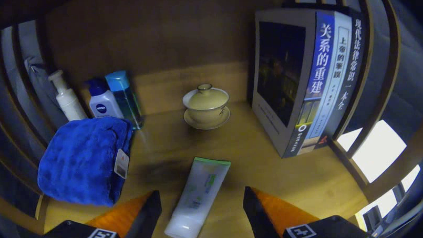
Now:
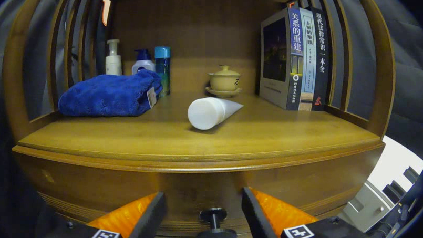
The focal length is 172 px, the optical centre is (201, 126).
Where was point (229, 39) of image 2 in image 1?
[206, 35]
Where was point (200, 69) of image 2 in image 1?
[174, 84]
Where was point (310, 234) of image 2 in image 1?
on the gripper
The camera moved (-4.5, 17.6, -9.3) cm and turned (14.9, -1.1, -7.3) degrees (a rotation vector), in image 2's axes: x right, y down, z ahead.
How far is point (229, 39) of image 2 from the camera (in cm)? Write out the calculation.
Match in image 1: (206, 35)
Lens distortion: too large to triangulate
Depth ≈ 45.8 cm
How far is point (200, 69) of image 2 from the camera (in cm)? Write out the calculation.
Match in image 1: (174, 84)
Lens distortion: too large to triangulate
Depth ≈ 49.5 cm
